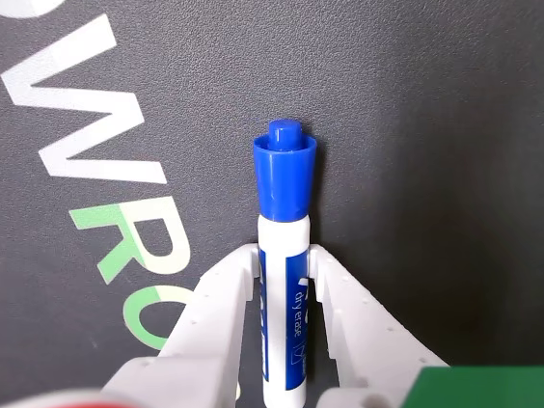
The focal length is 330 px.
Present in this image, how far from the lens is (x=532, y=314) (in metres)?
0.127

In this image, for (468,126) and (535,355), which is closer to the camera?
(468,126)

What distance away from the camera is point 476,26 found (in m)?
0.085

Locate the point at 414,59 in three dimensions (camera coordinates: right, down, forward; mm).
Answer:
(39, -39, 90)

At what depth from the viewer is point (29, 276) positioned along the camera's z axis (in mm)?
136

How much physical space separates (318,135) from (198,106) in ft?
0.122

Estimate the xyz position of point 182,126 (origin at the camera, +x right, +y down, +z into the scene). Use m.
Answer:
(-0.027, -0.024, 0.103)

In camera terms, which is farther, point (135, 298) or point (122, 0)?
point (135, 298)

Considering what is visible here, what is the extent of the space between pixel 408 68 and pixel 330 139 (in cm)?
2.8

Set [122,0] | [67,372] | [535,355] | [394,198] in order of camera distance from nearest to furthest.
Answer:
[122,0], [394,198], [535,355], [67,372]

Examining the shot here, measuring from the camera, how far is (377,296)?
128mm

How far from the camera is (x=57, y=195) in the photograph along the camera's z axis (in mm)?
118

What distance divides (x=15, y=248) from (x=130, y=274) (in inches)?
1.72

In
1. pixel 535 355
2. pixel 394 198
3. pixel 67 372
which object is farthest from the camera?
pixel 67 372

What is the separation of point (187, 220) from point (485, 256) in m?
0.106

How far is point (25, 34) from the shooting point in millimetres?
94

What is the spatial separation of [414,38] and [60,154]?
112 mm

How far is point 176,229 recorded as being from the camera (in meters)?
0.121

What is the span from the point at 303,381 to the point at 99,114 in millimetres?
121

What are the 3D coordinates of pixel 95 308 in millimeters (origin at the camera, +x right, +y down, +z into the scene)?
(-72, 43, 141)

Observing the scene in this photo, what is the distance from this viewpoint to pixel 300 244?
0.104 meters

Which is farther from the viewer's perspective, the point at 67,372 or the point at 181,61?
the point at 67,372

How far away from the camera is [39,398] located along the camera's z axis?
0.574 feet
